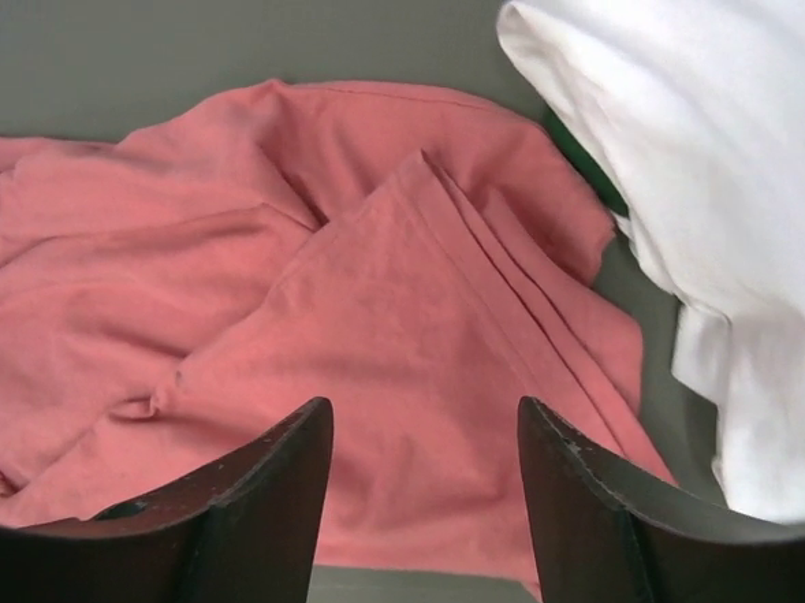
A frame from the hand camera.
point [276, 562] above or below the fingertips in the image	below
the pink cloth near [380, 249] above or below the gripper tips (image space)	above
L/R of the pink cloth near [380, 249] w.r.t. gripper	left
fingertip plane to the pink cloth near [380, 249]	112 millimetres
